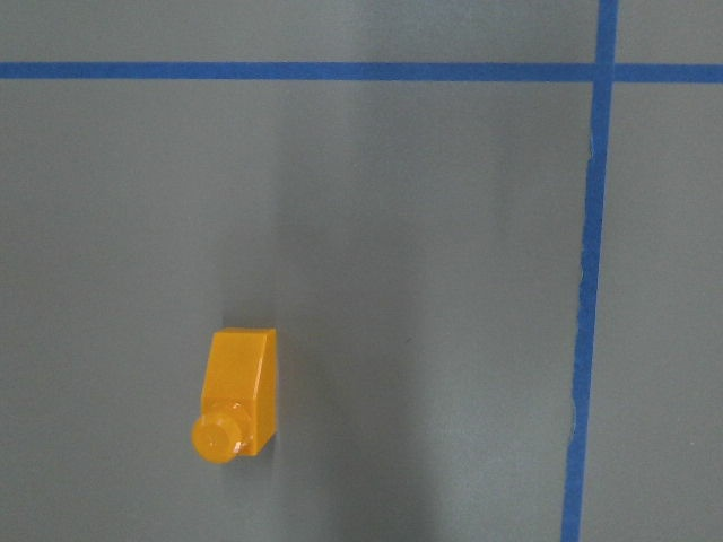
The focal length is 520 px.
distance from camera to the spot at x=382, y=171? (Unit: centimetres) 30.4 centimetres
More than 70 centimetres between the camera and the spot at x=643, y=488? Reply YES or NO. NO
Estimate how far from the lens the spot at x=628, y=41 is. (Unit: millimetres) 286 millimetres
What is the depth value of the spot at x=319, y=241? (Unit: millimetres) 310 millimetres
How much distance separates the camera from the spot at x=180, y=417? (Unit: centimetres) 32.5 centimetres
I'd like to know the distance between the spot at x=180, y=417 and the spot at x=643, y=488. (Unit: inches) 11.0 inches
